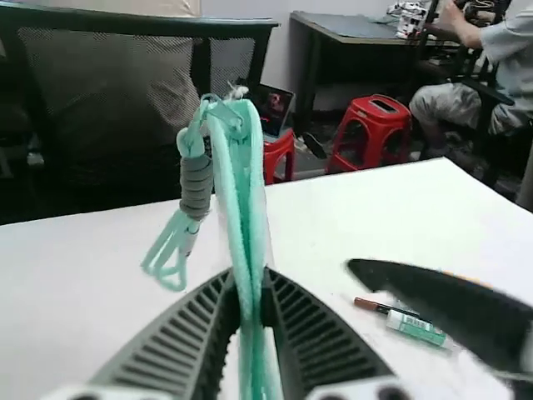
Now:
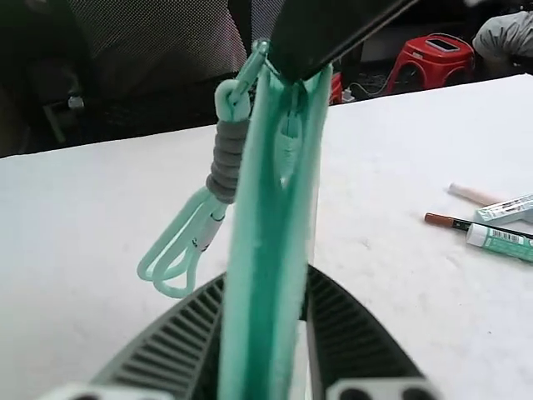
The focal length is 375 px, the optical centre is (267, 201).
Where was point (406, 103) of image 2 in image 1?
[345, 183]
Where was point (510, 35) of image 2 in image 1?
[439, 103]
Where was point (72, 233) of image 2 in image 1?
[34, 314]
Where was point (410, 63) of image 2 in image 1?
[356, 120]
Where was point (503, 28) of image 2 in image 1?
[433, 97]
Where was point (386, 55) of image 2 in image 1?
[335, 107]
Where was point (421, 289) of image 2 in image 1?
hidden
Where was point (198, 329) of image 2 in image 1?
on the gripper
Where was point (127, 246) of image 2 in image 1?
[86, 328]
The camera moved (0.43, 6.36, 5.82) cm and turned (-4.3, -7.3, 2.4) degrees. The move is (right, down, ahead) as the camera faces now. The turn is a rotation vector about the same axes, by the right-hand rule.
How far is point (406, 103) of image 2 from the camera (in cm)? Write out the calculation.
Match in image 1: (345, 183)
Lens distortion: small
Without the rotation = (345, 183) rotated by (4.3, 7.3, -2.4) degrees = (396, 149)
Shift in y = 149 - 103 = 46 px
Pixels from centre = 149 - 201 = -52 px
Depth = (focal length * move down - pixels from centre * move ahead) / shift = (375 * 6.36 - (-52) * 5.82) / 46 = (2385 - (-302.64)) / 46 = 2687.64 / 46 = 58.4 cm
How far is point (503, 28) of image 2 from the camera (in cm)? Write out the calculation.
Match in image 1: (433, 97)
Lens distortion: small
Without the rotation = (433, 97) rotated by (4.3, 7.3, -2.4) degrees = (494, 49)
Shift in y = 49 - 28 = 21 px
Pixels from centre = 49 - 201 = -152 px
Depth = (focal length * move down - pixels from centre * move ahead) / shift = (375 * 6.36 - (-152) * 5.82) / 21 = (2385 - (-884.64)) / 21 = 3269.64 / 21 = 155.7 cm
